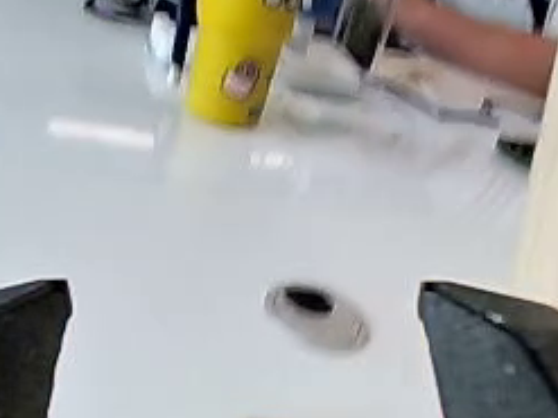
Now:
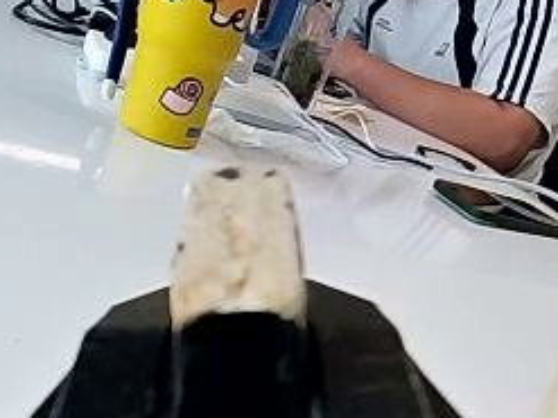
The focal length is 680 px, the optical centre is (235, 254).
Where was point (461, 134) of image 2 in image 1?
[533, 79]
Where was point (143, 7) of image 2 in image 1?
out of view
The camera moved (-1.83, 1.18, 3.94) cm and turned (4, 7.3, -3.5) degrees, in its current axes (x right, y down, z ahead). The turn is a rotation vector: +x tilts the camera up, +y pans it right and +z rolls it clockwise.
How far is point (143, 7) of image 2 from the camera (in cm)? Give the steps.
In image 1: out of view, so can't triangulate
Depth by eye ≈ 48.2 cm
